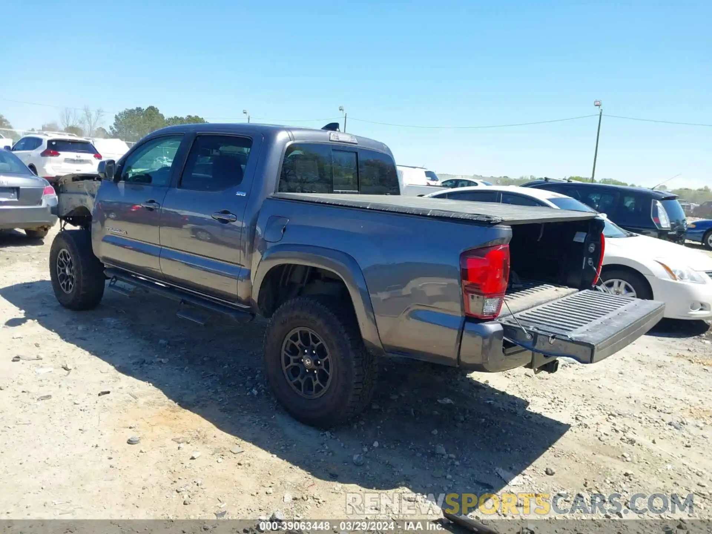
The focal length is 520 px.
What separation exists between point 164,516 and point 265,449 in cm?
79

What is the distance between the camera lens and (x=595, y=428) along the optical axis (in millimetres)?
3945

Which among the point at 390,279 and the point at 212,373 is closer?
the point at 390,279

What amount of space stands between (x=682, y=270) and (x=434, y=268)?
15.7 feet

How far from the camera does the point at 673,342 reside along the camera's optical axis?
20.2 ft

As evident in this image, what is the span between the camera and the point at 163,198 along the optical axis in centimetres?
459

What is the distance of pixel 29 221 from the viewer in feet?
27.8

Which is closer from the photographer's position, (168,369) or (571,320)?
(571,320)

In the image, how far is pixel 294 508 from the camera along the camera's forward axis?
2830mm

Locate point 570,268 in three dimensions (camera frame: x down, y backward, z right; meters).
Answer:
(0.01, -4.27, 1.74)

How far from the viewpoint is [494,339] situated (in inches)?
113

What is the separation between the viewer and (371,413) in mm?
3912

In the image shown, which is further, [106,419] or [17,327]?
[17,327]

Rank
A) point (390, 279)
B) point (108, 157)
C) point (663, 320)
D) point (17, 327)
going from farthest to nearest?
point (108, 157)
point (663, 320)
point (17, 327)
point (390, 279)

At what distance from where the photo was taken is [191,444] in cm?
339

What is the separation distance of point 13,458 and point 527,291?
3.57 meters

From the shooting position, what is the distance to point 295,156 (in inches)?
164

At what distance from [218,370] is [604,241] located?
338 cm

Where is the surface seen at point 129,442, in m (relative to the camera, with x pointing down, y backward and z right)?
(1.12, -3.36, -1.45)

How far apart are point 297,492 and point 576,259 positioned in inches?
110

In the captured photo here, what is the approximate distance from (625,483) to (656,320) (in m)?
1.15

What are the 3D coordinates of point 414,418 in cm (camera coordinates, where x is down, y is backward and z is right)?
(112, -389, 43)

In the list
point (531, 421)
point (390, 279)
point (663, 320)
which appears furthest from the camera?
point (663, 320)
